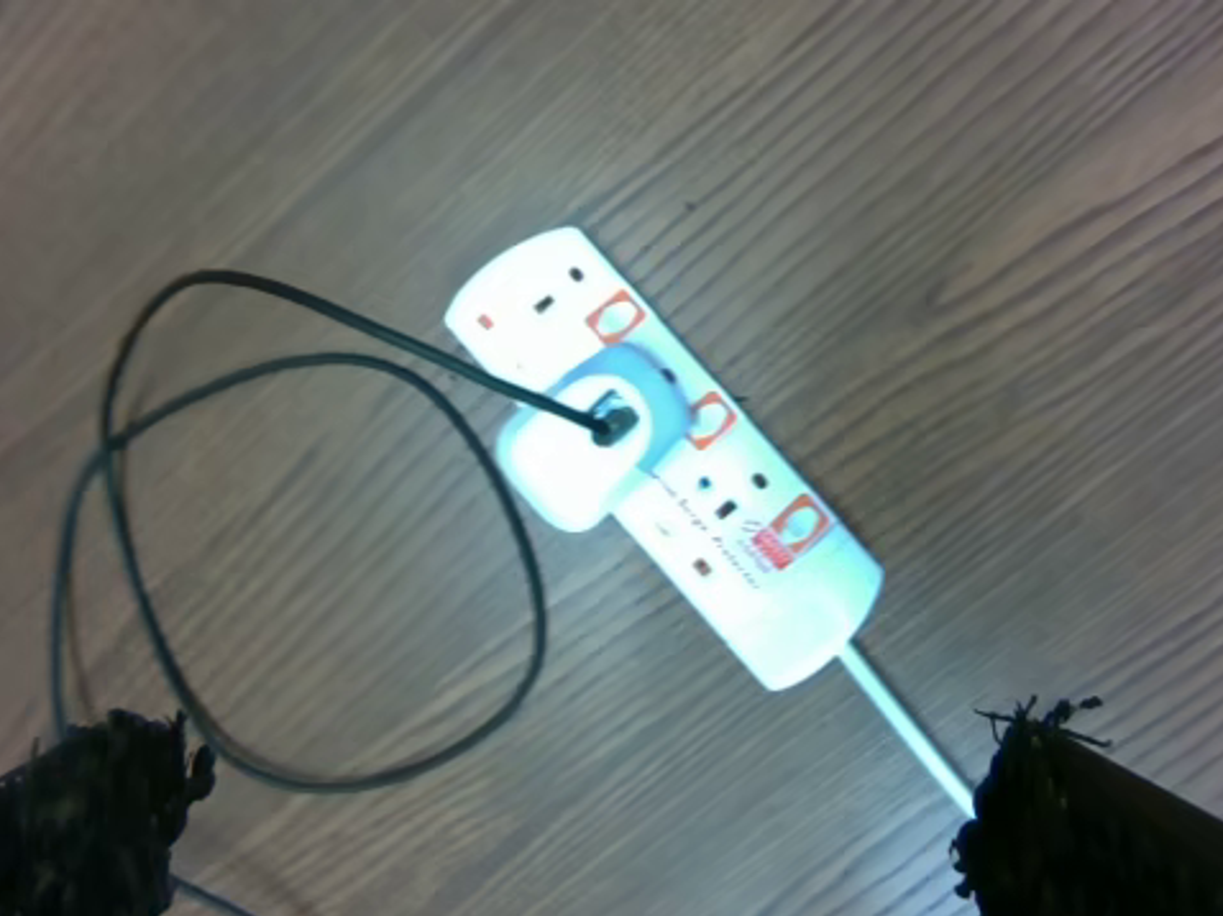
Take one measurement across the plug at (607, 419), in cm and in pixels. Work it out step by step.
True size ≈ 7.0 cm
Edge pixels: (524, 499), (662, 368)
Size in the image = sqrt((662 - 524)^2 + (499 - 368)^2) = 190 px
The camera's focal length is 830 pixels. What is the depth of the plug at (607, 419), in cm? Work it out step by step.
Depth = focal length * true size / size in the image = 830 * 7.0 / 190 = 30.6 cm
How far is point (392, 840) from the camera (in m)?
0.384
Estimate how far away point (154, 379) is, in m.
0.383
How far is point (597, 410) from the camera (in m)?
0.294
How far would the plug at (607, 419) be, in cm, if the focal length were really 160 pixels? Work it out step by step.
Depth = focal length * true size / size in the image = 160 * 7.0 / 190 = 5.9 cm
